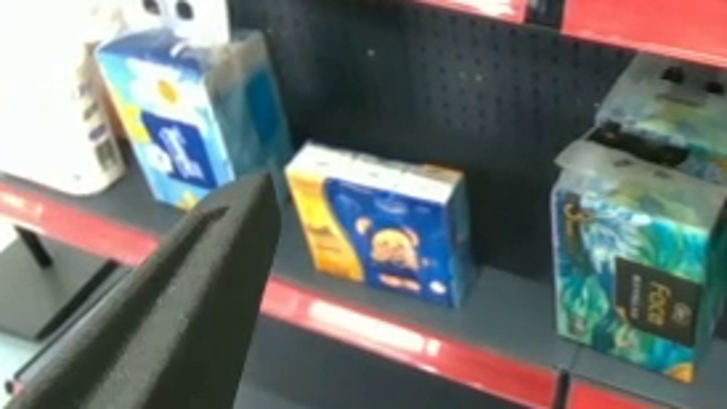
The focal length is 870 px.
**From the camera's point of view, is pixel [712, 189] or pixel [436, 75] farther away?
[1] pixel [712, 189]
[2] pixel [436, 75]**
[2]

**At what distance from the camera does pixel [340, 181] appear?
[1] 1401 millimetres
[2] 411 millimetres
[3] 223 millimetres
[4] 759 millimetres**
[4]

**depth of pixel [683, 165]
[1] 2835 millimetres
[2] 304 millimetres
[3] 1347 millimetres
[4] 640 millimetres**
[4]

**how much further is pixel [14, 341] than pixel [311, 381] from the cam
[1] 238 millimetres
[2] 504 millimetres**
[1]

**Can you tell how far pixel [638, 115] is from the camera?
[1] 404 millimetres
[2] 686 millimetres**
[2]

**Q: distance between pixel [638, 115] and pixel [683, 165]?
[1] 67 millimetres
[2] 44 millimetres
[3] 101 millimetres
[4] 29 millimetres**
[1]

